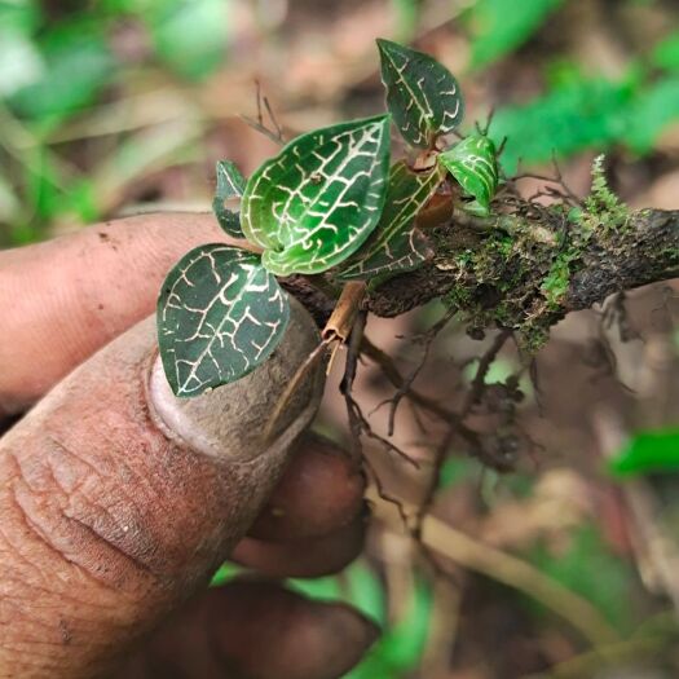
For the log: distance between the green moss near (604, 201) and the small green leaf near (318, 197)? (in m)
0.037
whats closer to the camera the jewel orchid plant near (321, 221) or pixel (148, 237)
jewel orchid plant near (321, 221)
How far from the jewel orchid plant near (321, 221) is pixel (148, 237)? (in m)
0.052
distance camera the small green leaf near (318, 197)
(in m)
0.149
Say the depth of the green moss near (604, 201). (in m)
0.164
What is the depth value of pixel (109, 417)? (in m)
0.171
distance from camera to pixel (519, 272)? (in m)
0.165
